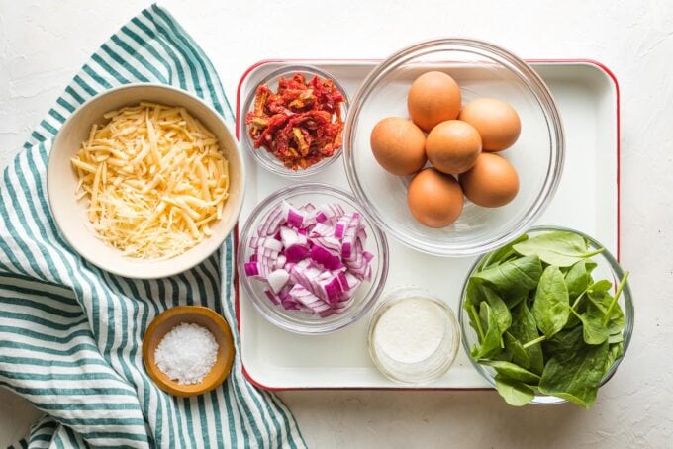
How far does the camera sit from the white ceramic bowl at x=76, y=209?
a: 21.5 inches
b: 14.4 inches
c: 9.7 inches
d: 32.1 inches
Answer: d
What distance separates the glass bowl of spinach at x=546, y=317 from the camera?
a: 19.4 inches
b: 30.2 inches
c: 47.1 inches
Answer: b
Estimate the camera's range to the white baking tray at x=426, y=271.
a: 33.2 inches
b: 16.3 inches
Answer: a
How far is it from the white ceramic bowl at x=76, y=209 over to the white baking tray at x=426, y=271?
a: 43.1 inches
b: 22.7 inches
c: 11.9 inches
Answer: c
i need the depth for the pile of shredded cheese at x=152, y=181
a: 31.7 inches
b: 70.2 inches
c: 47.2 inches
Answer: a
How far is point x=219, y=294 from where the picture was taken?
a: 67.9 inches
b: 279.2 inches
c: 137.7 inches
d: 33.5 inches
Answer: d
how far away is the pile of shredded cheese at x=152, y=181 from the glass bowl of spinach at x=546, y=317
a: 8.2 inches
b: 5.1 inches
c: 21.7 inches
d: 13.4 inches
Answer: d
